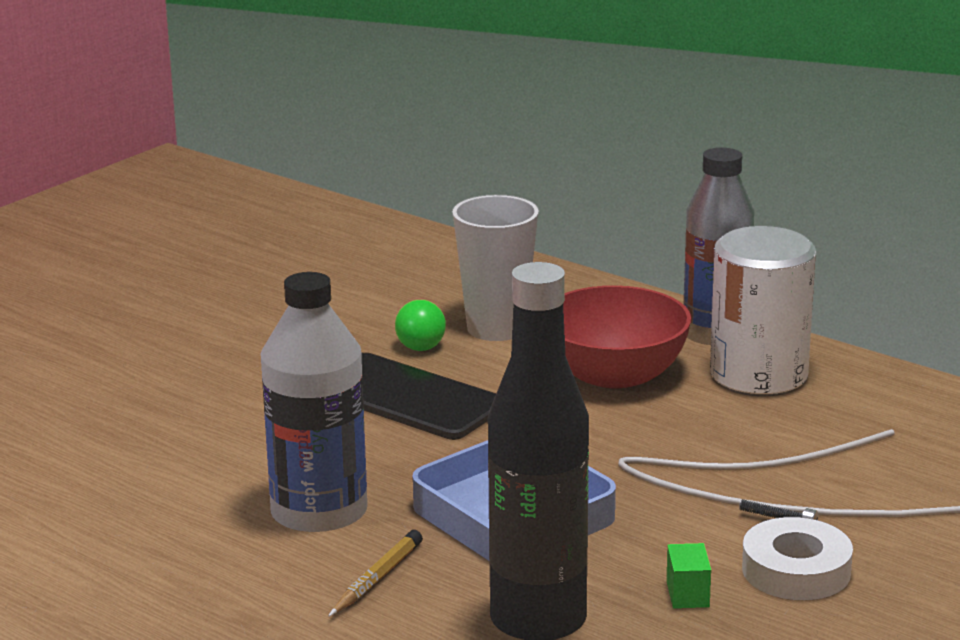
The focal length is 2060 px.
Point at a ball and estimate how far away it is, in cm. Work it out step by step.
Location: (420, 325)
Edge pixels: (395, 325), (445, 325)
Apparent size = 445 - 395 = 50 px
Real size: about 3.9 cm
Depth = focal length * real size / apparent size = 2060 * 3.9 / 50 = 160.7 cm
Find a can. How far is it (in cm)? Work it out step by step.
Location: (762, 310)
Edge pixels: (759, 395), (766, 226)
Apparent size = sqrt((766 - 759)^2 + (395 - 226)^2) = 169 px
Real size: about 12.6 cm
Depth = focal length * real size / apparent size = 2060 * 12.6 / 169 = 153.6 cm
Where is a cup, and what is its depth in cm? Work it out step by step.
Location: (492, 259)
Edge pixels: (495, 195), (495, 340)
Apparent size = 340 - 195 = 145 px
Real size: about 11.5 cm
Depth = focal length * real size / apparent size = 2060 * 11.5 / 145 = 163.4 cm
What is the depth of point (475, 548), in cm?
134.3
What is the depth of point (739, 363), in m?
1.527
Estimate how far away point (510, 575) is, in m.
1.237
